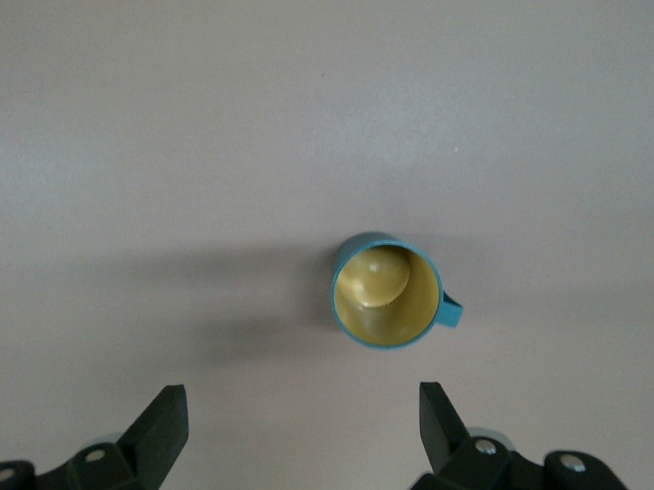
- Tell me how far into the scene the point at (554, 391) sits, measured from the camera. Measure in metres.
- 0.394 metres
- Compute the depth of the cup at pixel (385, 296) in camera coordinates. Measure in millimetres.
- 379 millimetres
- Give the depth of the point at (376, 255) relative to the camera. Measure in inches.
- 14.6 inches
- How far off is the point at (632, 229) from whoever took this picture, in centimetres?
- 36.9 centimetres
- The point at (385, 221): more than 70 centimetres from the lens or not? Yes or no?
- No
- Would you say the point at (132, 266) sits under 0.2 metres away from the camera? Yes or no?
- No
